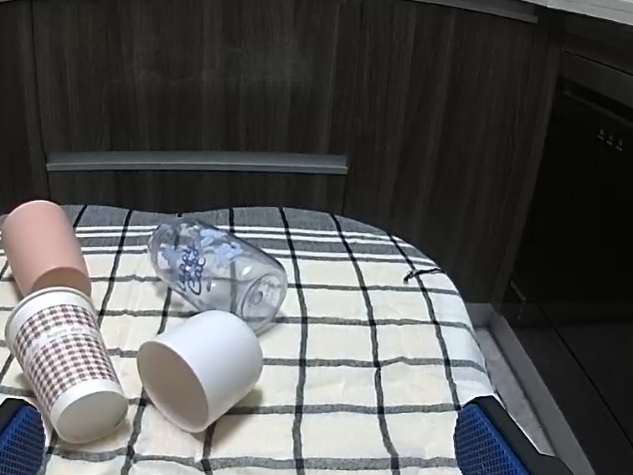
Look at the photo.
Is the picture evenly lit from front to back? No, the table is brightly lit while the cabinets behind it are quite dark.
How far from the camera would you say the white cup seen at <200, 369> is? 30.3cm.
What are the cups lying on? They are lying on a checked cloth that covers the table.
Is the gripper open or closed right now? Open, with the fingers wide apart
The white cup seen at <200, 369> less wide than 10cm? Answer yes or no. Yes.
